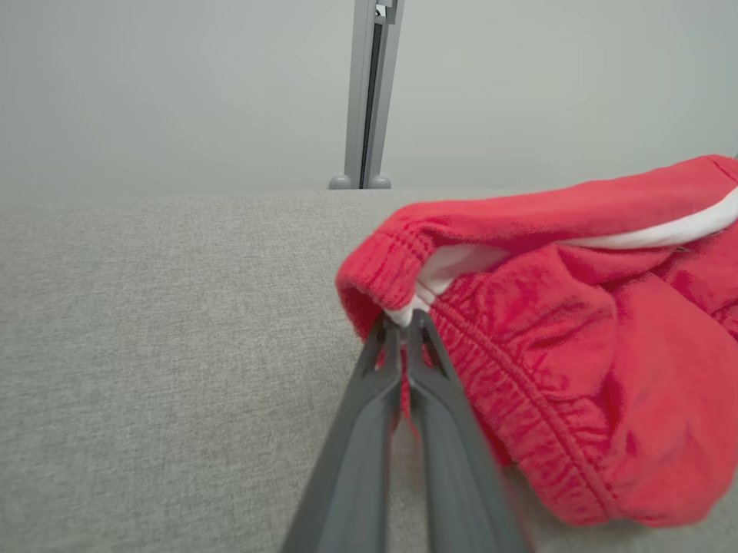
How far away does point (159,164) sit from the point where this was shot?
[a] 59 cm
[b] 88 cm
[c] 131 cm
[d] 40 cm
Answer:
a
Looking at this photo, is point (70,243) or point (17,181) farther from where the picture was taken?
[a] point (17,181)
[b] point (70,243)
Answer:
a
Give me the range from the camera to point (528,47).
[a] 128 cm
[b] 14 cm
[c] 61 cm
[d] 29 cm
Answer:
c
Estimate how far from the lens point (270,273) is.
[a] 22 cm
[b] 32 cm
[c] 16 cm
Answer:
a
